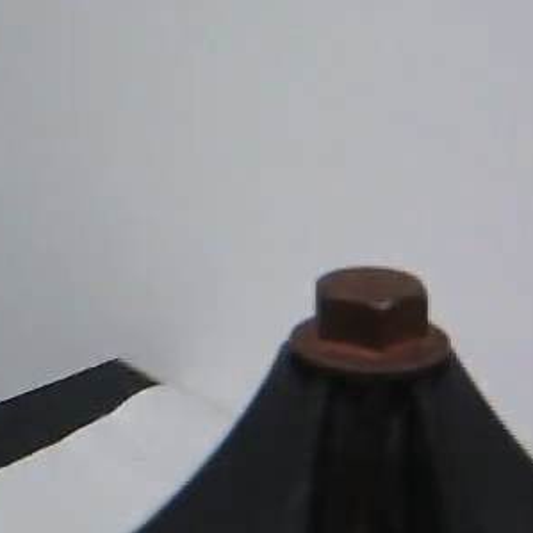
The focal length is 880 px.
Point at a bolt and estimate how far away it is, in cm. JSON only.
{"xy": [368, 307], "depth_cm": 10.3}
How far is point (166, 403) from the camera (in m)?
0.767
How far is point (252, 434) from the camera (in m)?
0.090
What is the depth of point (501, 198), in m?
0.640
